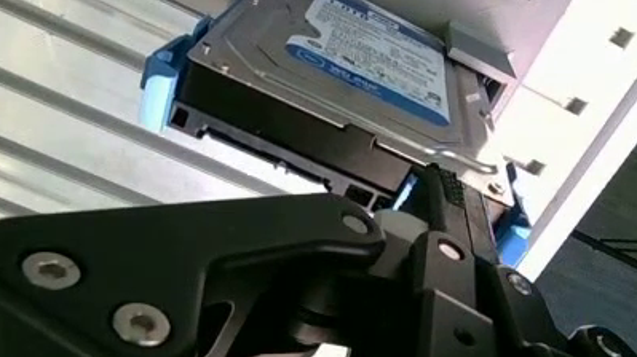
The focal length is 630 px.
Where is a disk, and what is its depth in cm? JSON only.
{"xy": [344, 61], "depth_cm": 21.2}
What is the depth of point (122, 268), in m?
0.079
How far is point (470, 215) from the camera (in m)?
0.148
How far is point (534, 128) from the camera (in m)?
0.338
